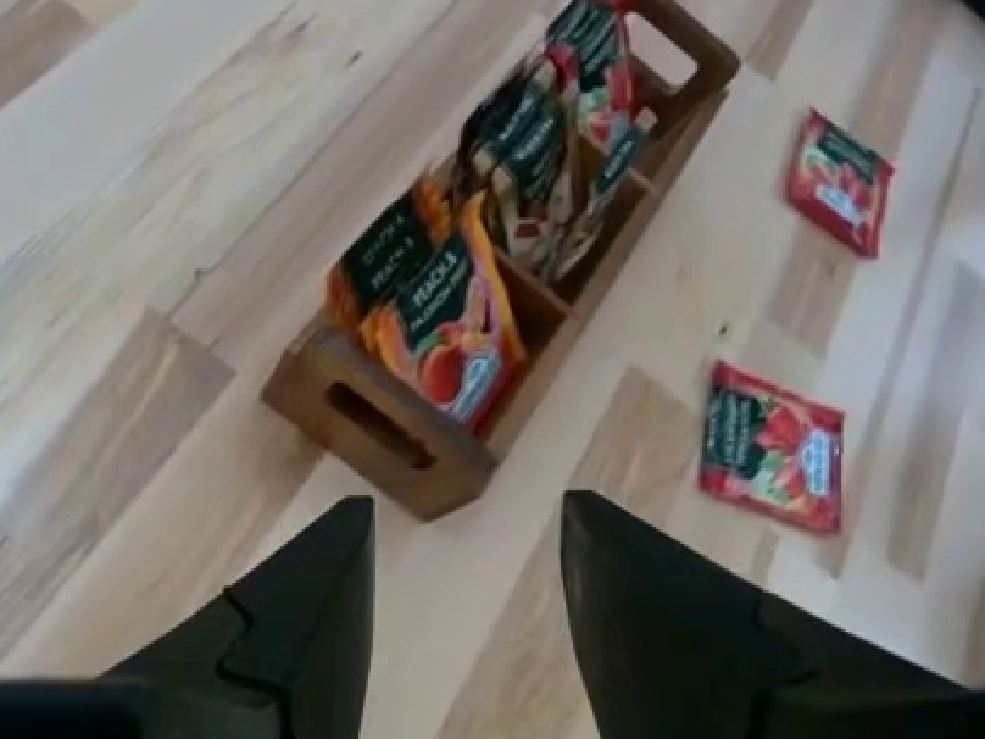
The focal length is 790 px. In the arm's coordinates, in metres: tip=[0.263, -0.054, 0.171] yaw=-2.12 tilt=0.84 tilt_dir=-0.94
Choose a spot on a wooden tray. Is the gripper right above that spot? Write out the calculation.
Wooden tray: at (335, 391)
Where the gripper would land: (223, 651)
Gap right in the picture ≈ 0.022 m
Gap up in the picture ≈ 0.080 m
Picture right, in the arm's axes = (cos(yaw), sin(yaw)) = (cos(-2.12), sin(-2.12)) = (-0.522, -0.853)
Picture up, in the arm's axes = (-sin(yaw), cos(yaw)) = (0.853, -0.522)
Move = gap right × picture right + gap up × picture up = 0.022 × (-0.522, -0.853) + 0.080 × (0.853, -0.522) = (0.057, -0.061) m
Target = tip + move = (0.263, -0.054) + (0.057, -0.061) = (0.320, -0.115) m
Length of the move = √(0.057² + (-0.061)²) = 0.083 m
Lined up (within 0.02 m)? 0.083 ≥ 0.02, so no
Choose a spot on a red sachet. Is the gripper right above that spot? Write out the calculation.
Red sachet: at (774, 435)
Where the gripper would land: (223, 651)
Gap right in the picture ≈ 0.238 m
Gap up in the picture ≈ 0.101 m
Picture right, in the arm's axes = (cos(yaw), sin(yaw)) = (cos(-2.12), sin(-2.12)) = (-0.522, -0.853)
Picture up, in the arm's axes = (-sin(yaw), cos(yaw)) = (0.853, -0.522)
Move = gap right × picture right + gap up × picture up = 0.238 × (-0.522, -0.853) + 0.101 × (0.853, -0.522) = (-0.038, -0.256) m
Target = tip + move = (0.263, -0.054) + (-0.038, -0.256) = (0.225, -0.310) m
Length of the move = √((-0.038)² + (-0.256)²) = 0.259 m
Lined up (within 0.02 m)? 0.259 ≥ 0.02, so no
